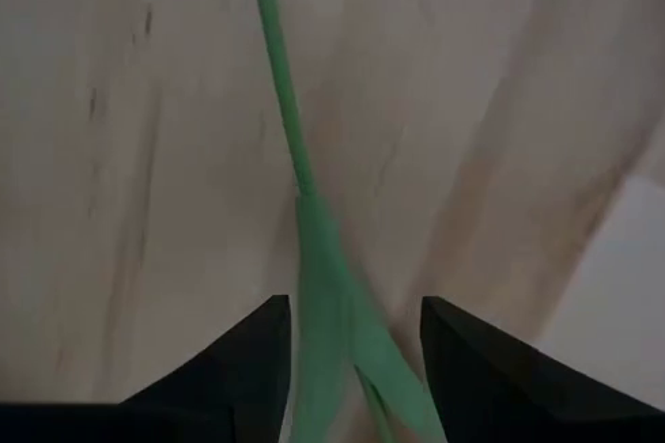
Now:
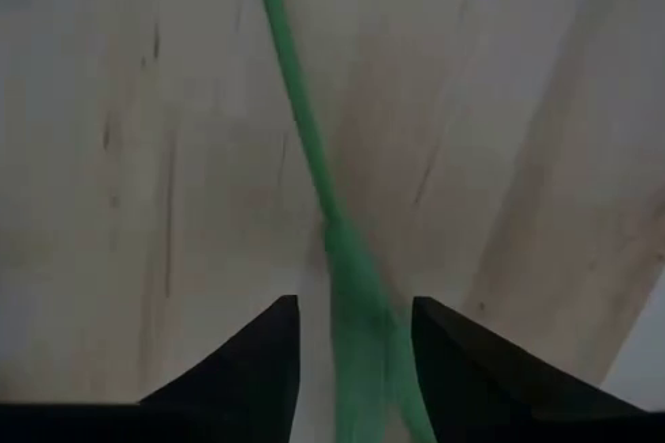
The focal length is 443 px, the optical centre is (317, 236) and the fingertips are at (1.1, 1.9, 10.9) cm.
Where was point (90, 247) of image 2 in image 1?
[65, 213]
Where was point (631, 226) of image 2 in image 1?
[558, 218]
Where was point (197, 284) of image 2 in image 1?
[170, 255]
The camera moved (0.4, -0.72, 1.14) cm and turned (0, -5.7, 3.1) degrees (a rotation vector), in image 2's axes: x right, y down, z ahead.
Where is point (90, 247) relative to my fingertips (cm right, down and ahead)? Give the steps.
Same point in image 1: (65, 213)
Lens distortion: small
Corrected for the turn = (65, 213) rotated by (0, 5.7, -3.1) degrees = (120, 226)
Shift in x = 120 - 90 = 30 px
Pixels from centre = 120 - 317 = -197 px
Depth = (focal length * move right - pixels from centre * move ahead) / shift = (443 * 0.4 - (-197) * 1.14) / 30 = (177.2 - (-224.58)) / 30 = 401.78 / 30 = 13.4 cm
Right of the camera = (x - centre x) * depth / focal length = (90 - 317) * 13.4 / 443 = -6.9 cm
Down from the camera = (y - centre y) * depth / focal length = (247 - 236) * 13.4 / 443 = 0.3 cm
Offset = (right, down, depth) - fingertips = (-6.9, 0.3, 13.4) - (1.1, 1.9, 10.9) = (-8.0, -1.6, 2.5) cm
Between the fingers? no
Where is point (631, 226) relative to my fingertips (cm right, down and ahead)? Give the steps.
Same point in image 1: (558, 218)
Lens distortion: small
Corrected for the turn = (558, 218) rotated by (0, 5.7, -3.1) degrees = (617, 202)
Shift in y = 202 - 226 = -24 px
Pixels from centre = 202 - 236 = -34 px
Depth = (focal length * move down - pixels from centre * move ahead) / shift = (443 * (-0.72) - (-34) * 1.14) / (-24) = (-318.96 - (-38.76)) / (-24) = -280.2 / (-24) = 11.7 cm
Right of the camera = (x - centre x) * depth / focal length = (631 - 317) * 11.7 / 443 = 8.3 cm
Down from the camera = (y - centre y) * depth / focal length = (226 - 236) * 11.7 / 443 = -0.3 cm
Offset = (right, down, depth) - fingertips = (8.3, -0.3, 11.7) - (1.1, 1.9, 10.9) = (7.2, -2.2, 0.8) cm
Between the fingers? no
